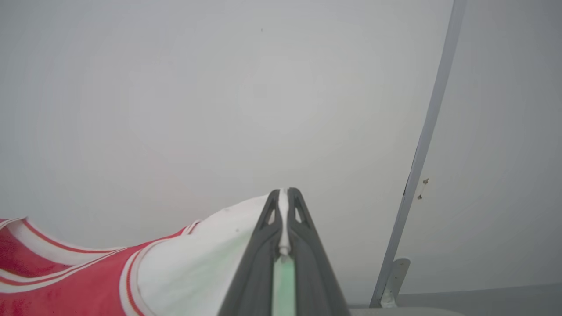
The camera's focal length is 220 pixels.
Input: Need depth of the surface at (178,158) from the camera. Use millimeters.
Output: about 321 mm
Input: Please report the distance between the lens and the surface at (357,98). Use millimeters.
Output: about 351 mm
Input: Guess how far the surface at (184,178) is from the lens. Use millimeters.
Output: about 334 mm
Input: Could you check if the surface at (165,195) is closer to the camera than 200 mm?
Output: no
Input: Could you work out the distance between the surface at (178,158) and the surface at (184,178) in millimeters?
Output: about 33 mm
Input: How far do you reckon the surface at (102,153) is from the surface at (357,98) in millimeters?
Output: about 403 mm
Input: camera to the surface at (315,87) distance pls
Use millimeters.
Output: about 351 mm
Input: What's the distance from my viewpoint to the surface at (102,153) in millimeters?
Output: about 321 mm
